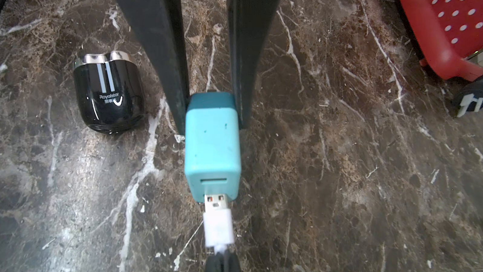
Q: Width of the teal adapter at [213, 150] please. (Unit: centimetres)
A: 2.4 cm
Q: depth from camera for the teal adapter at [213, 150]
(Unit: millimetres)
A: 88 mm
